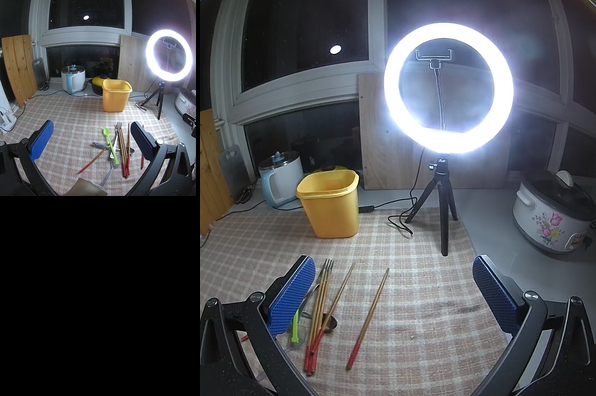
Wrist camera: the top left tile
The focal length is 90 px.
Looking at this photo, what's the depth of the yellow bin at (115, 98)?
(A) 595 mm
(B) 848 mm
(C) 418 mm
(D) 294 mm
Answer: C
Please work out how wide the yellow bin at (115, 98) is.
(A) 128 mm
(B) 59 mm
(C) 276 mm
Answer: A
